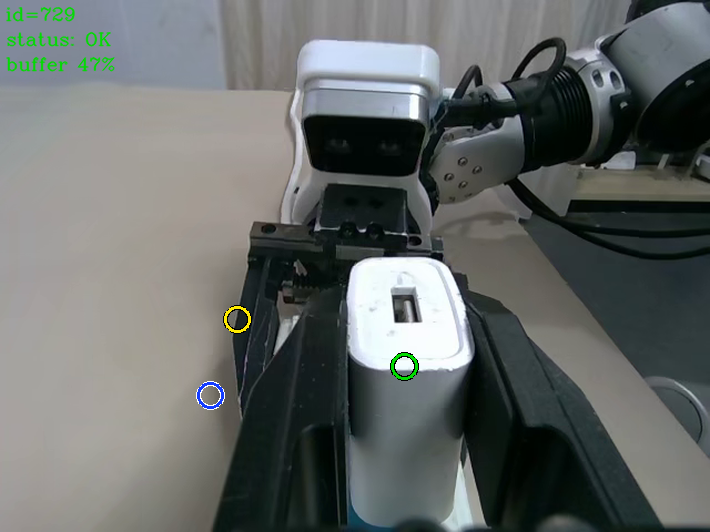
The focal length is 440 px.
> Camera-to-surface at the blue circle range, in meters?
Maybe 0.177 m.
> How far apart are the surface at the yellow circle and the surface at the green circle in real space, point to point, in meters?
That's roughly 0.097 m.
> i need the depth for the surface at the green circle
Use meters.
Somewhere near 0.070 m.
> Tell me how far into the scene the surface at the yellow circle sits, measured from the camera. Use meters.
0.154 m, roughly.
